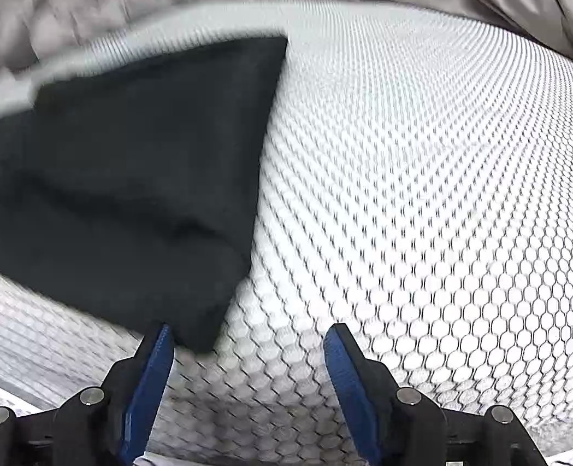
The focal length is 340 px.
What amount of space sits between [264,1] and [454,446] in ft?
2.266

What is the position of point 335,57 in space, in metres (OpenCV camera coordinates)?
(0.069, -0.225, 0.394)

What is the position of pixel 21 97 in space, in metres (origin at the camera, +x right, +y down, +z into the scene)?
(-0.503, -0.272, 0.471)

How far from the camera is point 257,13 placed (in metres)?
0.506

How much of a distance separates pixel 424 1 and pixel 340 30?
0.229m

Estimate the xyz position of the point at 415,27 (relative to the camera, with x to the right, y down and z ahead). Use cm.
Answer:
(21.7, -32.5, 44.3)

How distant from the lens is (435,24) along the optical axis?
1.470 ft

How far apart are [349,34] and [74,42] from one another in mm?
597

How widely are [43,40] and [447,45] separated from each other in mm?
820

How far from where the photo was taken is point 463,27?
17.43 inches

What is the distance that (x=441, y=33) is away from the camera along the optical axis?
42.9 centimetres

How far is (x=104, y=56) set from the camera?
19.65 inches

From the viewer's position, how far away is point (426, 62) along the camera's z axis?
0.379m

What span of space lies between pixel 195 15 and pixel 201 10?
0.020 metres

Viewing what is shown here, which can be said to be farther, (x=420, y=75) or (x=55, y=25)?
(x=55, y=25)

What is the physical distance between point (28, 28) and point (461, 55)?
91.4 centimetres

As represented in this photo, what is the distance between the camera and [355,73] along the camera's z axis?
370 millimetres

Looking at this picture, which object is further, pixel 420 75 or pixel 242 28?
pixel 242 28

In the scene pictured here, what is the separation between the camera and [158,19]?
0.564 m

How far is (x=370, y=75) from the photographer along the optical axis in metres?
0.365
